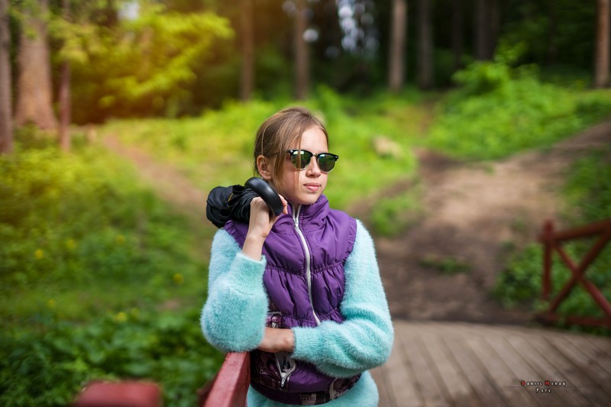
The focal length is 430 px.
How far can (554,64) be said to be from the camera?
17109 mm

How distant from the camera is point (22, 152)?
4781 millimetres

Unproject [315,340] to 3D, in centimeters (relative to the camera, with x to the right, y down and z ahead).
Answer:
(3, 49, 154)

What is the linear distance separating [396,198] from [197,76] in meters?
13.4

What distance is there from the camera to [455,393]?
3.29 m

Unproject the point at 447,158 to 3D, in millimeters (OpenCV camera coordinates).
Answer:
(4063, -1285, 12336)

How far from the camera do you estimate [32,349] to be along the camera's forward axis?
3.43 meters

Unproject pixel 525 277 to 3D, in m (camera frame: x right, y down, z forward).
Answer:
(3.44, 1.16, 6.77)

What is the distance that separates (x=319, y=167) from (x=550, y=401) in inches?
107

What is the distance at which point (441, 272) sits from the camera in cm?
770

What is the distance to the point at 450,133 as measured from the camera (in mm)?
13672

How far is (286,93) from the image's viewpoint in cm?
1916

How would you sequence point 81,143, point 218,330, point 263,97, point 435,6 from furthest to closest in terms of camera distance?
point 435,6
point 263,97
point 81,143
point 218,330

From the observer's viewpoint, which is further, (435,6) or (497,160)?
(435,6)

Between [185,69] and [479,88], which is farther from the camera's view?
[479,88]

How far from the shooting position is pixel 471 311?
6516 millimetres

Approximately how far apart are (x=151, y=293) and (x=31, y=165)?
2.23 metres

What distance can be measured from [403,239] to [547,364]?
524cm

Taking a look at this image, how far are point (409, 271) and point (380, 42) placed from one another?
923 inches

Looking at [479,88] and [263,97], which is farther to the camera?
[263,97]

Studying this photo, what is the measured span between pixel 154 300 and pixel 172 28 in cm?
646

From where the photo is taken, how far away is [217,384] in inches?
52.3

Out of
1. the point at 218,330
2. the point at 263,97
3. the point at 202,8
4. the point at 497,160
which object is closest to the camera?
the point at 218,330
